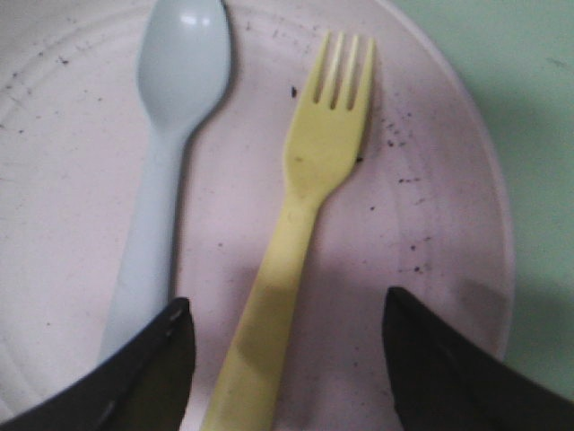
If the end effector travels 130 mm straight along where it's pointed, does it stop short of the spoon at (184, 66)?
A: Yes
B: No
B
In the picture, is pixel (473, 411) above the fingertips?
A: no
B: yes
A
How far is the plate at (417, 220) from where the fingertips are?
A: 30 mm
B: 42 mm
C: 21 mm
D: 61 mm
D
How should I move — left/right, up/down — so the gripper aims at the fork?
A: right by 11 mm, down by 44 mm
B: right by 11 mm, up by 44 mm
B
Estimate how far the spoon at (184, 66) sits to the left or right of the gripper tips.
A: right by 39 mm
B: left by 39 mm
B
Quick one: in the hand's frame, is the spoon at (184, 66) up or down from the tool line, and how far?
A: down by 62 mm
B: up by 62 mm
B
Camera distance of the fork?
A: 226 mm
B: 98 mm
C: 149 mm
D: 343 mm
C
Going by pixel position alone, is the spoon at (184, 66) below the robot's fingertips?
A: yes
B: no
B
